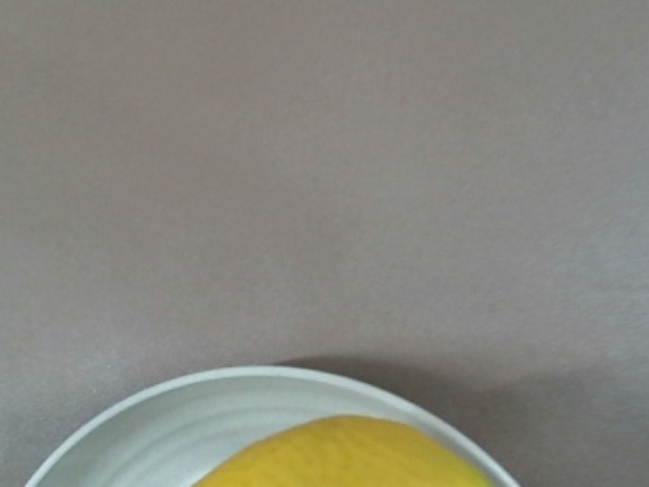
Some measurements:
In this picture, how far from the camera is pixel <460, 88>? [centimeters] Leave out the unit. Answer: 21.6
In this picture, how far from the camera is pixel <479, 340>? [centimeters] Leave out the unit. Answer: 20.2
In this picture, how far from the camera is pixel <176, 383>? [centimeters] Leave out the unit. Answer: 19.6
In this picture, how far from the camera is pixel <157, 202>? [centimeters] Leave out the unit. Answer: 23.5
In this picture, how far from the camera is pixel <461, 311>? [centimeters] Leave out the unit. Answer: 20.5
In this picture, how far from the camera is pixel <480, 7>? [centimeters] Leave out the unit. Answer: 21.9
